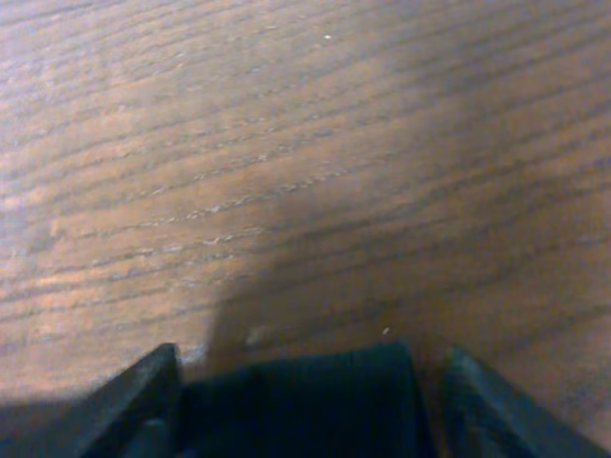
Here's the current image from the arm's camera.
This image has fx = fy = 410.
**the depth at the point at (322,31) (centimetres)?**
13.2 centimetres

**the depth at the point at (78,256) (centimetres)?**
12.7 centimetres

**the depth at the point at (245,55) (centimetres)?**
13.5 centimetres

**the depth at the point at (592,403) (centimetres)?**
9.1 centimetres

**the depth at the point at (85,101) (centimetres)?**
14.3 centimetres

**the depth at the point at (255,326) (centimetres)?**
11.1 centimetres

